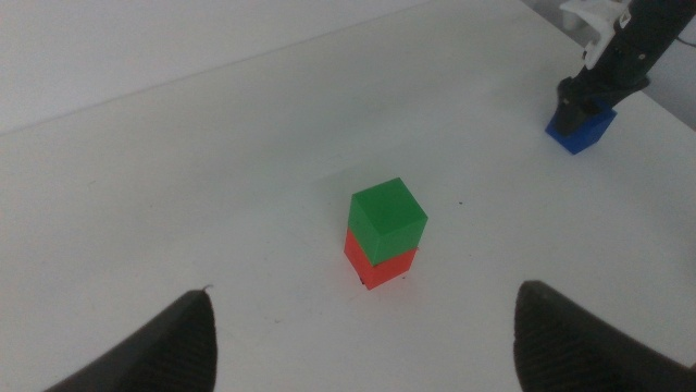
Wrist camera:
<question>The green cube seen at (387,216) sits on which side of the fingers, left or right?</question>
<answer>right</answer>
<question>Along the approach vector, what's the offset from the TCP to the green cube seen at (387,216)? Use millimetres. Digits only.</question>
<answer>284</answer>
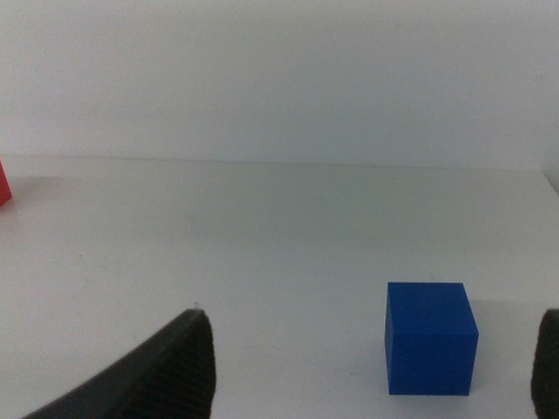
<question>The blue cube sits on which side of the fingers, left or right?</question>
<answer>right</answer>
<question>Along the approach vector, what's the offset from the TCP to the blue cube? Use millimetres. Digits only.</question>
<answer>160</answer>
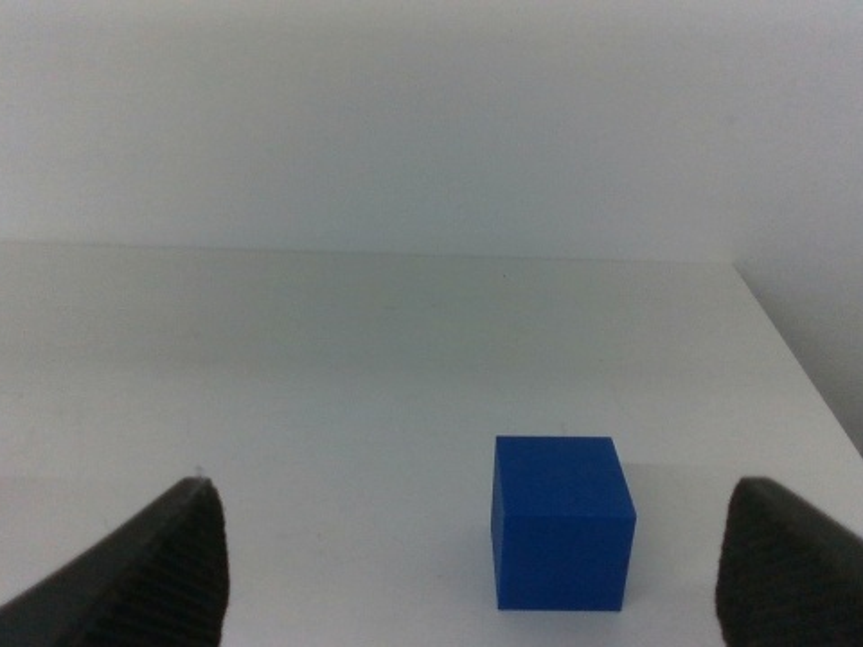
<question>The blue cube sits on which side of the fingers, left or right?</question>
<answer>right</answer>
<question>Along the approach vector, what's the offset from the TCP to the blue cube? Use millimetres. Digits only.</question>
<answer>160</answer>
